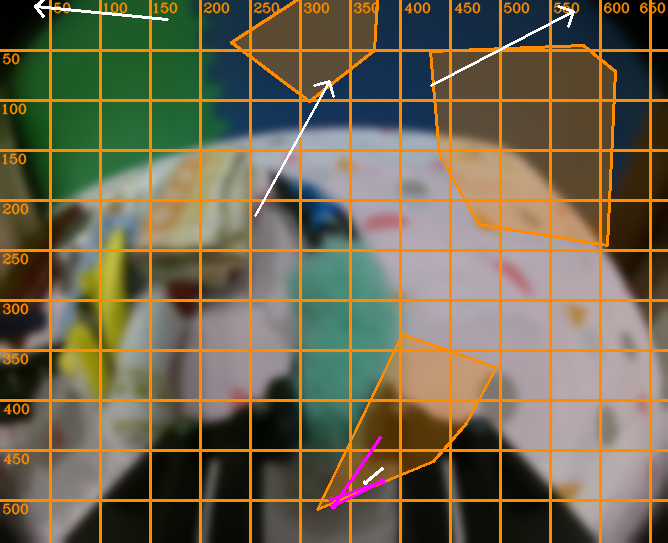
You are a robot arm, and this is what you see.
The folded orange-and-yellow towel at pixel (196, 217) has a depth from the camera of 12.5 centimetres.
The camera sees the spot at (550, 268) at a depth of 16.2 centimetres.
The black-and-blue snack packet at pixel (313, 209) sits 16.7 centimetres from the camera.
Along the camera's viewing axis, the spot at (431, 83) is 29.8 centimetres out.
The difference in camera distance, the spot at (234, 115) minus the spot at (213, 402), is 24.4 centimetres.
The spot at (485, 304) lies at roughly 14.4 centimetres from the camera.
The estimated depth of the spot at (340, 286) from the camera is 9.6 centimetres.
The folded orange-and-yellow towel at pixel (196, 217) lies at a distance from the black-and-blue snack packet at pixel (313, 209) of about 7.7 centimetres.
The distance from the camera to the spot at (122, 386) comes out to 7.3 centimetres.
